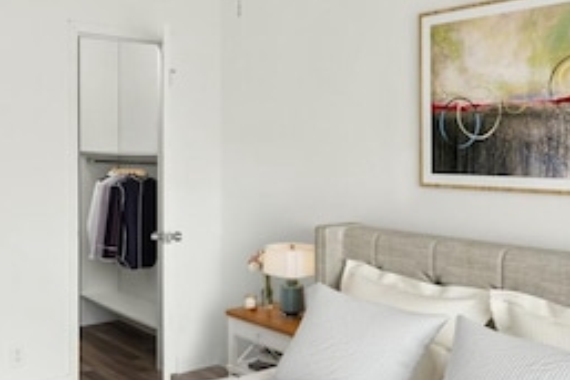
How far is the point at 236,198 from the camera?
15.1 ft

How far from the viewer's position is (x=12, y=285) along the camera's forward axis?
3812 millimetres

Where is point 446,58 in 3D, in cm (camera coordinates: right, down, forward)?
(70, -59, 339)

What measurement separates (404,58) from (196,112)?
147 cm

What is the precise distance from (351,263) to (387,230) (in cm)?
25

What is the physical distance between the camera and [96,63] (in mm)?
5502

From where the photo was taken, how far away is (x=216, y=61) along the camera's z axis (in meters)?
4.66

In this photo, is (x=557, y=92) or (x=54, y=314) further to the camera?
(x=54, y=314)

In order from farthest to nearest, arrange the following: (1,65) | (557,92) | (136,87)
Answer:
1. (136,87)
2. (1,65)
3. (557,92)

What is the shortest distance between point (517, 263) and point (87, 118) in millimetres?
3503

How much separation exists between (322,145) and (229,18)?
3.73 feet

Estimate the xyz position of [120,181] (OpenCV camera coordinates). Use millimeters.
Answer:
(-1142, -61, 5067)

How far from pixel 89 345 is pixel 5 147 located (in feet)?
6.23

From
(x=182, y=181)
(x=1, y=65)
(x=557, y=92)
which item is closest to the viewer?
(x=557, y=92)

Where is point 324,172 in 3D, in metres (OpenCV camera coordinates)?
(0.19, -0.11, 4.02)

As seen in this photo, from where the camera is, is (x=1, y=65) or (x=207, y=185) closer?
(x=1, y=65)

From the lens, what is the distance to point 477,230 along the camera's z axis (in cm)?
337

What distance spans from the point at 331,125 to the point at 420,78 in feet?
1.98

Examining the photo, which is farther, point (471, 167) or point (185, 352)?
point (185, 352)

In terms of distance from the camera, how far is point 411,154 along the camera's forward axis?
3.60 meters

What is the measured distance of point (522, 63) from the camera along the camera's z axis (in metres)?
3.14

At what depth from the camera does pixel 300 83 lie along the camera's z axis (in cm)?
410

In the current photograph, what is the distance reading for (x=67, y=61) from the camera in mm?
3907
